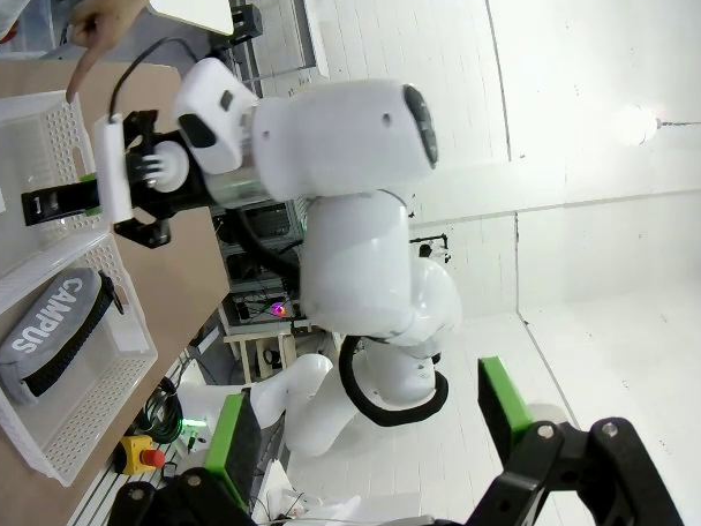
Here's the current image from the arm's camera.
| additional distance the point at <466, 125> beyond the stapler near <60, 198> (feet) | 11 |
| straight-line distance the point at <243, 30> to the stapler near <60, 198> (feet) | 11 |
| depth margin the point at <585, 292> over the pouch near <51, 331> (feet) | 13 |
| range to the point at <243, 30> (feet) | 10 |
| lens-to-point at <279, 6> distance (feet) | 11 |
